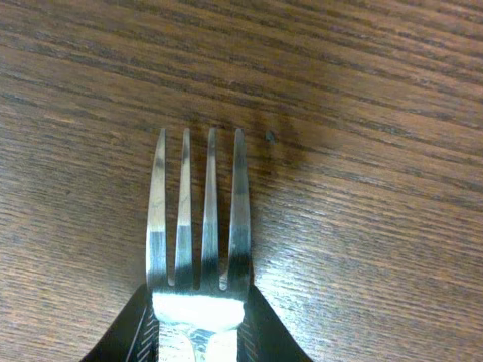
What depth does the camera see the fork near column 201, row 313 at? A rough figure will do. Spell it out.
Nine centimetres.
